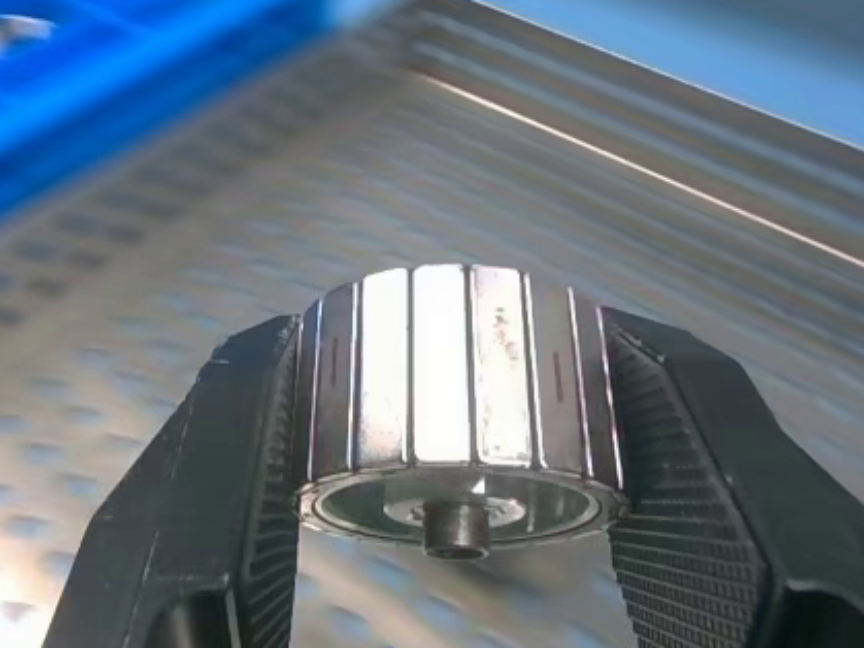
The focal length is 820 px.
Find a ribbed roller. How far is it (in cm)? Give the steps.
Position in the image: (460, 424)
Opposite edges: (298, 424), (609, 398)
Apparent span = √((609 − 298)² + (424 − 398)²) = 312 px
Actual span ≈ 3.1 cm
Depth = focal length × actual span / apparent span = 820 × 3.1 / 312 = 8.1 cm
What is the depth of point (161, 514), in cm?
6.3
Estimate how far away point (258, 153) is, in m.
0.316
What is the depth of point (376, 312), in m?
0.084
